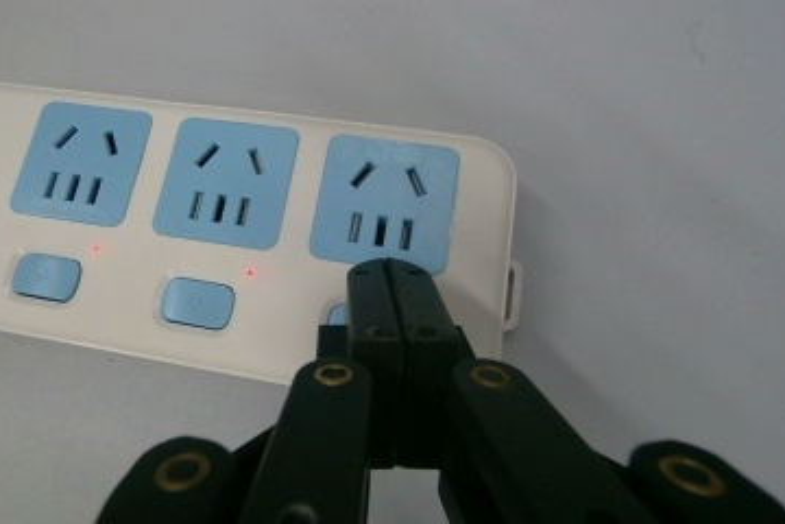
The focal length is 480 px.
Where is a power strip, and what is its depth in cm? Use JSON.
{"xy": [145, 228], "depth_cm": 12.2}
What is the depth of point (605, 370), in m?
0.13
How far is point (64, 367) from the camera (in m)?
0.15
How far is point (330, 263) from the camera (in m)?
0.12
